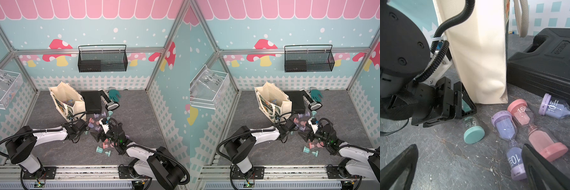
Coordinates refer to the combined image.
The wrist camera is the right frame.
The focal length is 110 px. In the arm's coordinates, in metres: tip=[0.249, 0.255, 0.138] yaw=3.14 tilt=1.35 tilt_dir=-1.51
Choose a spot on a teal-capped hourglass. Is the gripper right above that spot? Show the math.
Teal-capped hourglass: at (473, 131)
Where the gripper would land: (491, 187)
Gap right in the picture ~ -0.017 m
Gap up in the picture ~ 0.070 m
Picture right, in the arm's axes = (cos(yaw), sin(yaw)) = (cos(3.14), sin(3.14)) = (-1.000, 0.002)
Picture up, in the arm's axes = (-sin(yaw), cos(yaw)) = (-0.002, -1.000)
Move = gap right * picture right + gap up * picture up = -0.017 * (-1.000, 0.002) + 0.070 * (-0.002, -1.000) = (0.017, -0.070) m
Goal = tip + move = (0.249, 0.255) + (0.017, -0.070) = (0.266, 0.185) m
Length of the move = sqrt(0.017**2 + (-0.070)**2) = 0.072 m
Lined up (within 0.02 m)? 0.072 >= 0.02, so no
